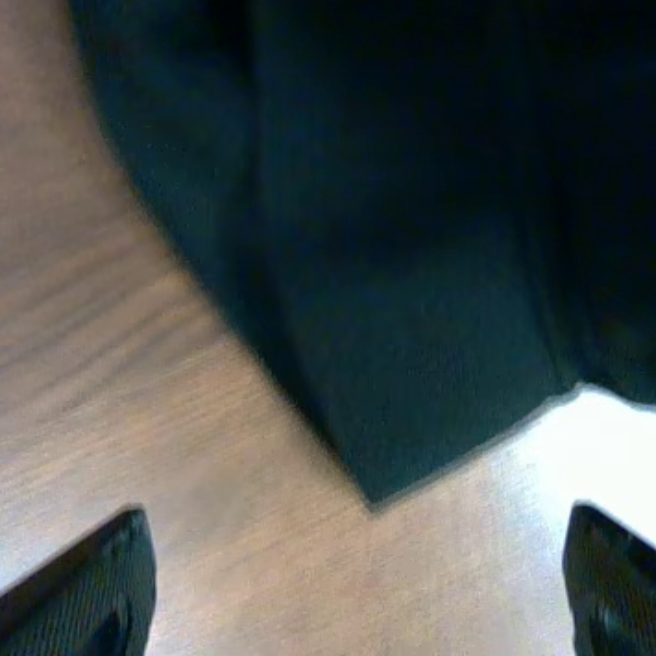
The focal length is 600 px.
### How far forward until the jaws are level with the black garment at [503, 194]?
About 9.6 cm.

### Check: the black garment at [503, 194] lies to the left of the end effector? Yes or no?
No.

